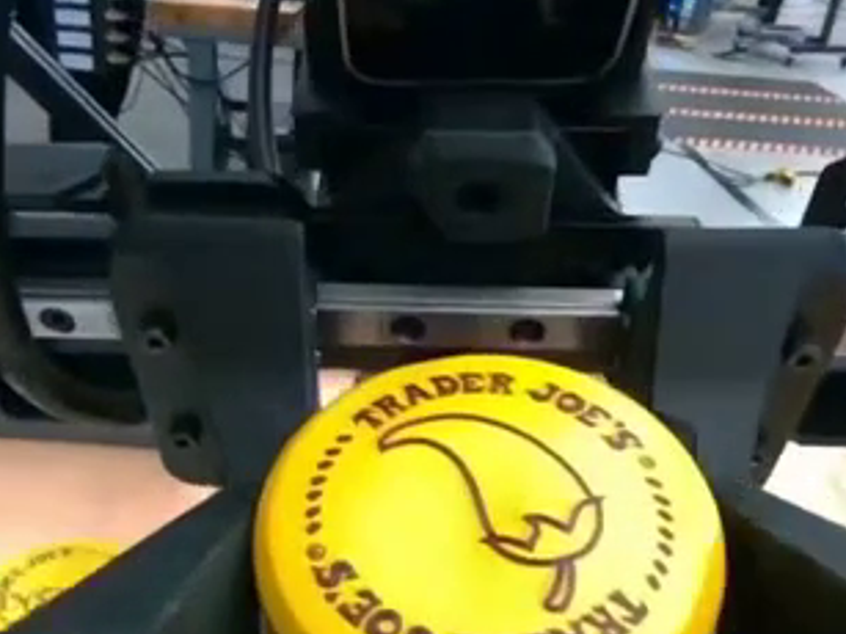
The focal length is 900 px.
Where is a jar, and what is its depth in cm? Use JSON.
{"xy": [486, 558], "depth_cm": 8.4}
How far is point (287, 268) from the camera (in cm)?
12.7
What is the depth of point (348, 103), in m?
0.143
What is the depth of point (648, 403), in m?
0.129
